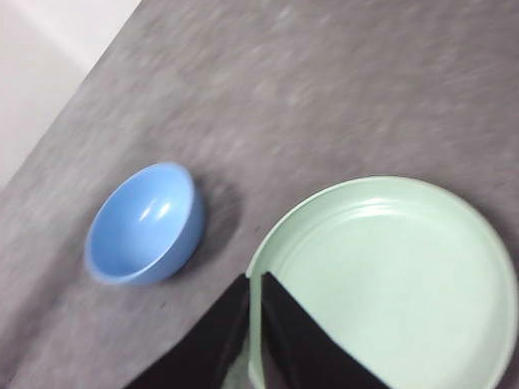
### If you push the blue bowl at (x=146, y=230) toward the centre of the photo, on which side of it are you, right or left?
Left

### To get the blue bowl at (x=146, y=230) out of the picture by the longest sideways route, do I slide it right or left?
Right

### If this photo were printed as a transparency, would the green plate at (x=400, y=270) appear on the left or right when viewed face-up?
Right

